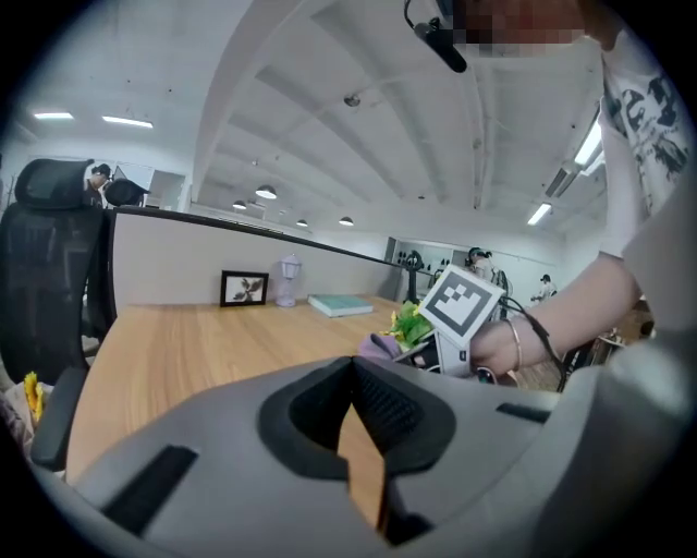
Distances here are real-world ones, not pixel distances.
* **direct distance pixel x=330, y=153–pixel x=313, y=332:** 449 cm
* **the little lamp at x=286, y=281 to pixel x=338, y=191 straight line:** 570 cm
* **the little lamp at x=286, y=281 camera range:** 58 cm
